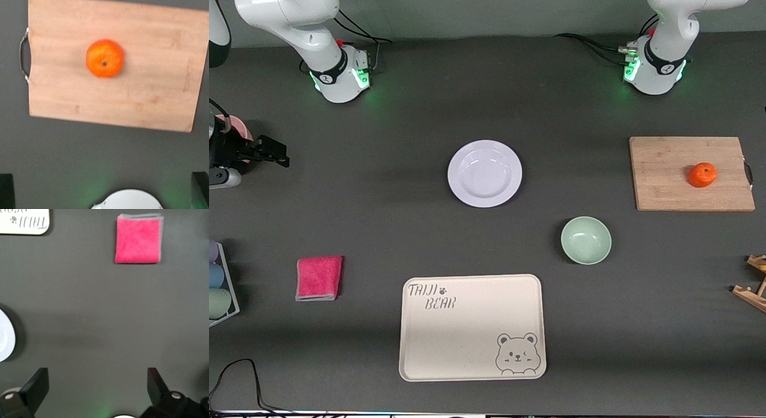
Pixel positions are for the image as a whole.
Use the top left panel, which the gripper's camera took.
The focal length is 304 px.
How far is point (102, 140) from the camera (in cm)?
63.5
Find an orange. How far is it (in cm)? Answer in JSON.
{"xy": [104, 58], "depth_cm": 51.1}
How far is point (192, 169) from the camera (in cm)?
64.9
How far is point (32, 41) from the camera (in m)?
0.563
